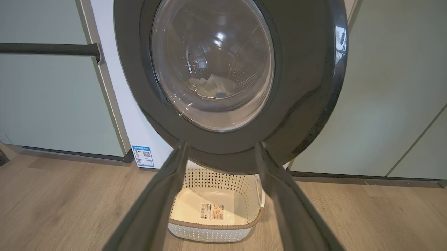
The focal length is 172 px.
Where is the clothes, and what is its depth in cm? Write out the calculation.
Pixel: (213, 86)
Edges: (190, 83), (234, 88)
Apparent size = √((234 − 190)² + (88 − 83)²) = 44 px
Physical size ≈ 13.1 cm
Depth = focal length × physical size ÷ apparent size = 172 × 13.1 ÷ 44 = 51.2 cm
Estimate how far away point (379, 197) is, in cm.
68.4
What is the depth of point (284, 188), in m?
0.068
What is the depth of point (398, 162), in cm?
62.1
